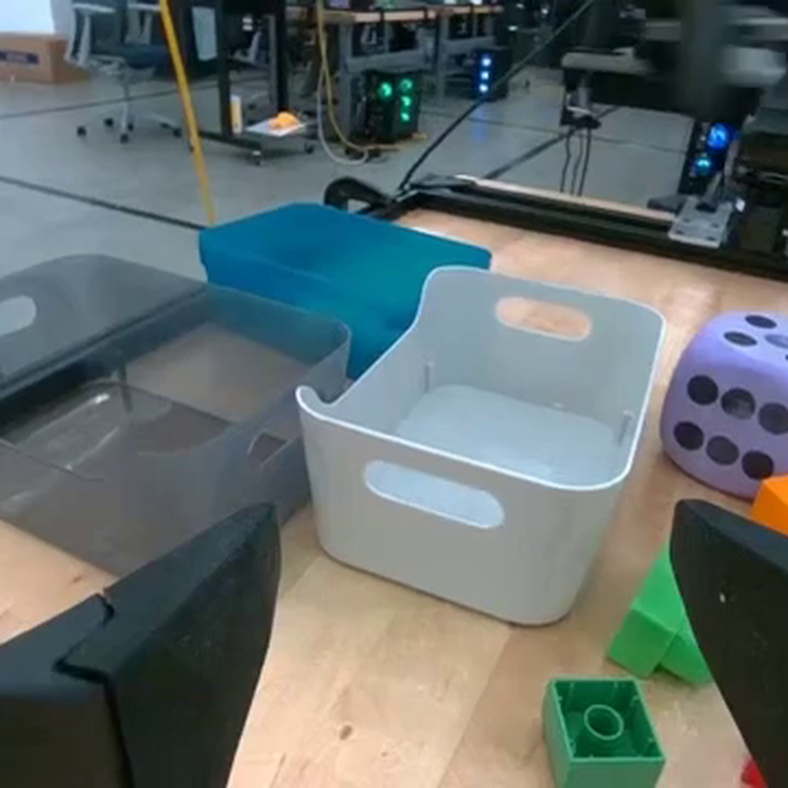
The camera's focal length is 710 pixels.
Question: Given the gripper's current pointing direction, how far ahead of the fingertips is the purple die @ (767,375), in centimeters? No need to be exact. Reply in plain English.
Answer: In the gripper's forward direction, the gap from the tips to the purple die @ (767,375) measures 24 centimeters.

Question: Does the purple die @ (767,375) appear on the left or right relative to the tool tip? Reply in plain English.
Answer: Relative to the gripper, the purple die @ (767,375) is on the right.

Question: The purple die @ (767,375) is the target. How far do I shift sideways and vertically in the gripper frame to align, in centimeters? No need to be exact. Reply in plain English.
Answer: Aligning the claw with the purple die @ (767,375) in the gripper frame takes 17 centimeters right and 5 centimeters down.

